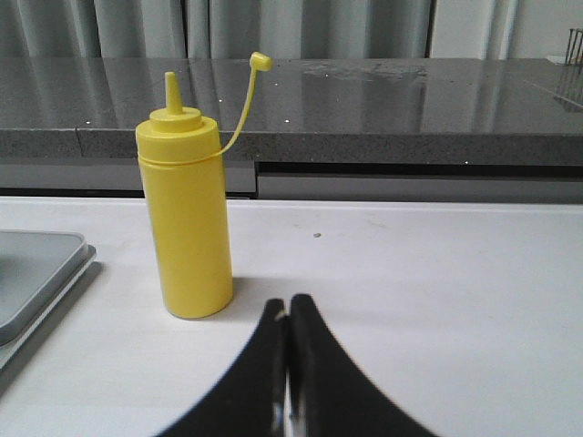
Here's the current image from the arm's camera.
How far does the camera sit from the spot at pixel column 549, row 58? [cm] Digits only.
105.7
Tell me the distance from the viewpoint to the spot at pixel column 558, row 31. [cm] Digits only.
105.8
How far is the spot at pixel column 392, row 64 from where the picture was taken? [cm] Digits only.
102.8
the spot at pixel column 40, row 196 or the spot at pixel column 582, row 266 nearer to camera
spot at pixel column 582, row 266
I'm wondering how far the spot at pixel column 558, row 31 is from the spot at pixel column 549, row 58. [cm] Digits only.
6.9
How far is the spot at pixel column 181, row 144 from where the picture was taken? [cm] Digits only.
32.5
